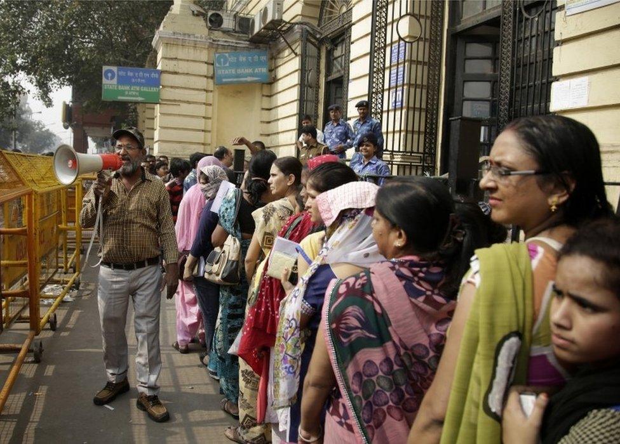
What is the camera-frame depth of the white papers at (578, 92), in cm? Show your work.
Edges: (580, 77), (579, 107)
Actual size across the view ≈ 34.2 cm
Apparent size = √((580 - 579)² + (107 - 77)²) = 30 px
Focal length ≈ 560 px
Depth = focal length · actual size / apparent size = 560 · 34.2 / 30 = 638.4 cm
